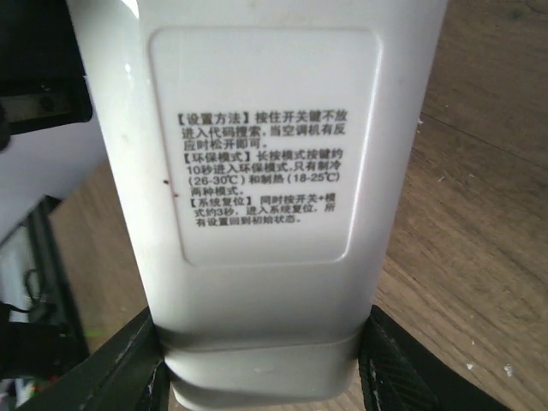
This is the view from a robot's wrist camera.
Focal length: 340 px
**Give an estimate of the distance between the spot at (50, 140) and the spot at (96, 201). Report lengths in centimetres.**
Around 14.9 centimetres.

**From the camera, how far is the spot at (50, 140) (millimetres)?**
Around 573 millimetres.

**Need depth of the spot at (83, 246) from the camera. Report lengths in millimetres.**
Around 506 millimetres.

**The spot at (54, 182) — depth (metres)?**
Around 0.620 metres.

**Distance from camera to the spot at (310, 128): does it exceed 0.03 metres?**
Yep.

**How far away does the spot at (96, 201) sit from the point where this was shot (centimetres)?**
Around 53.6 centimetres.

